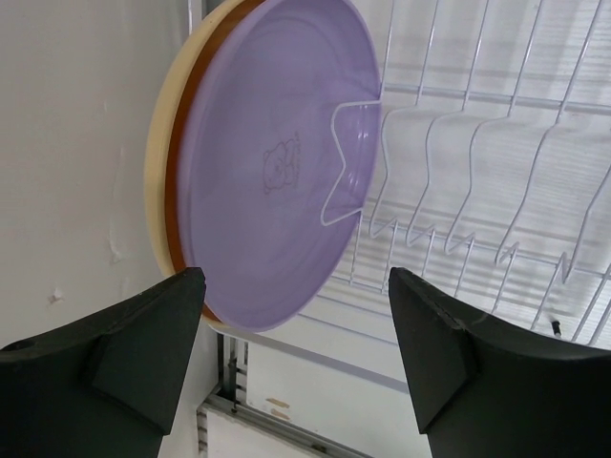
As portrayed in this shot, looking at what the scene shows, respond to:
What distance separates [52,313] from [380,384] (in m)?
0.306

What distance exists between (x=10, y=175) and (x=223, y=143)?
156mm

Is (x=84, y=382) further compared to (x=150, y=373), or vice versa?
(x=150, y=373)

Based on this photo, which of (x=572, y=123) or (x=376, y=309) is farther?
(x=376, y=309)

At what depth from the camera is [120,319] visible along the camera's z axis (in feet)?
0.305

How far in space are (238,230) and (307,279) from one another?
0.275 ft

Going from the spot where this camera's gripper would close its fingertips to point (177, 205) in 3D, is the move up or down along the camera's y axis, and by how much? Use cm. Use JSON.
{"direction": "up", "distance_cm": 2.8}

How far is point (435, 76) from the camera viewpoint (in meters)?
0.280

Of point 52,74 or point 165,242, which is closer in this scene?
point 165,242

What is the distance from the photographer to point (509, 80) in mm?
264

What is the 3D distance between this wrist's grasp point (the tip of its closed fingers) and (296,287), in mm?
123

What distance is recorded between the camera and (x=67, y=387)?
6.7 cm

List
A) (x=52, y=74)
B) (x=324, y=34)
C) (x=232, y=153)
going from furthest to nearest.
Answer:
(x=52, y=74)
(x=324, y=34)
(x=232, y=153)

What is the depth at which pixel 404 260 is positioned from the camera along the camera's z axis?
340 millimetres

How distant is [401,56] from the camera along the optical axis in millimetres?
283

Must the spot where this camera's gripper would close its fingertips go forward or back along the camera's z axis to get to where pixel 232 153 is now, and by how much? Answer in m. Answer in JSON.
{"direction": "forward", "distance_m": 0.041}

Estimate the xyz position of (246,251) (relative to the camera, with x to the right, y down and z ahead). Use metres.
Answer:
(-0.037, 0.010, 0.226)

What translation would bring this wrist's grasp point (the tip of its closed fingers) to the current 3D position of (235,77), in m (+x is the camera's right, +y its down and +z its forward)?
(-0.027, -0.087, 0.020)

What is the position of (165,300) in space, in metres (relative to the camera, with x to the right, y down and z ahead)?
(-0.043, 0.020, 0.113)

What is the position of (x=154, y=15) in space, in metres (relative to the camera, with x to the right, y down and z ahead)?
(-0.131, -0.185, 0.313)

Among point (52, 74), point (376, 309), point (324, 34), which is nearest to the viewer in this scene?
point (324, 34)

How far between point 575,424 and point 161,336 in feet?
0.324

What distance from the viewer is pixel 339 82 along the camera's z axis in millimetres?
251

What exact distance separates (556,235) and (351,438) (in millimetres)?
319

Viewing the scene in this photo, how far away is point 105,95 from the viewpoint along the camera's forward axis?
28.5 cm

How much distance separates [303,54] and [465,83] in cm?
13.4

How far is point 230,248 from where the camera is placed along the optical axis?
21.1 centimetres
